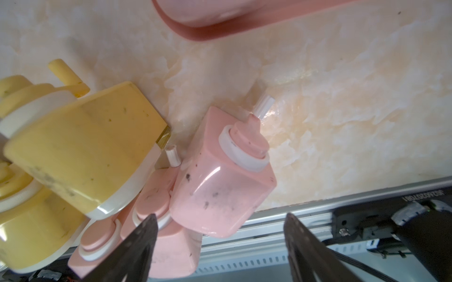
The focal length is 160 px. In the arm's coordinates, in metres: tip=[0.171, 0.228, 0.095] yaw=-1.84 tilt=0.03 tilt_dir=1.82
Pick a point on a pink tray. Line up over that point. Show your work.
Pink tray: pixel (278, 10)
Going straight down, the gripper lands at: (222, 213)
Error right in the image ≈ 0.039 m
Error up in the image ≈ 0.113 m
Image right, in the arm's axes = (cos(yaw), sin(yaw)) = (cos(-1.84), sin(-1.84)) = (-0.266, -0.964)
Image up, in the arm's axes = (-sin(yaw), cos(yaw)) = (0.964, -0.266)
Move = error right · image right + error up · image up = 0.039 · (-0.266, -0.964) + 0.113 · (0.964, -0.266) = (0.099, -0.068) m
New position = tip + move = (0.171, 0.228) + (0.099, -0.068) = (0.270, 0.160) m
Length of the move = √(0.099² + (-0.068)²) = 0.120 m
Lined up before the move (within 0.02 m)? 0.120 ≥ 0.02, so no
